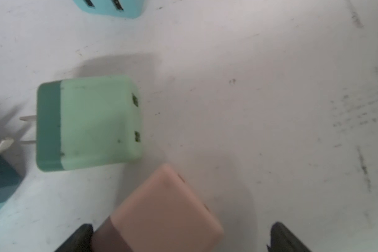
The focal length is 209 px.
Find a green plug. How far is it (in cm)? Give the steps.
Location: (89, 121)
Endpoints: (84, 77), (91, 166)
Size in the image = sqrt((91 - 84)^2 + (166 - 77)^2) = 89 px
Actual size ≈ 4.0 cm
Distance from the camera = focal length * actual size / size in the image = 209 * 4.0 / 89 = 9.4 cm
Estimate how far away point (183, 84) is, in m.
0.123
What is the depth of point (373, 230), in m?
0.107
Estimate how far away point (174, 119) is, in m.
0.121
